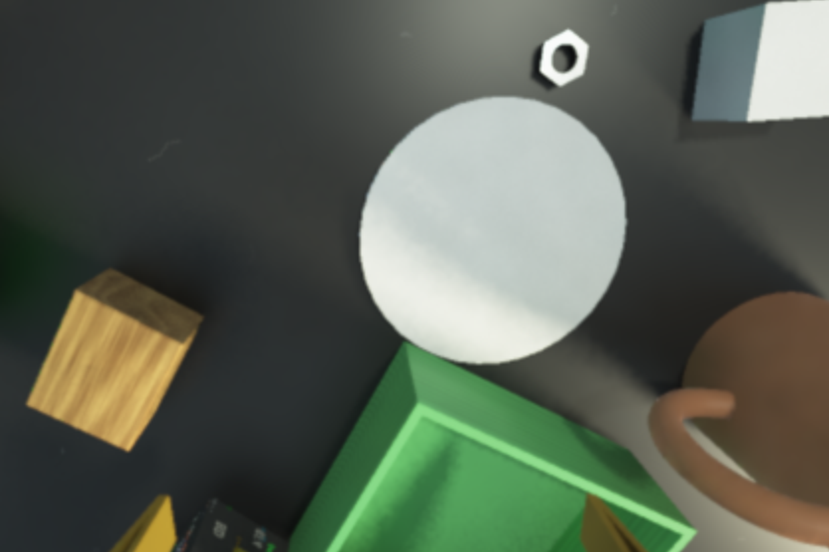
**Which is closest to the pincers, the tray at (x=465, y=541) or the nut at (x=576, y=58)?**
the tray

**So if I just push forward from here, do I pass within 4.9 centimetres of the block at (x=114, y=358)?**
nope

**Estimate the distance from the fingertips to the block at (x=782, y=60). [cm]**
16.2 centimetres

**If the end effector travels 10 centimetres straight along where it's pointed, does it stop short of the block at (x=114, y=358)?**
nope

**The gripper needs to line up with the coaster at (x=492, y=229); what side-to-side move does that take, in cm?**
right by 3.9 centimetres

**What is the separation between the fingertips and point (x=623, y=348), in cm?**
12.7 centimetres

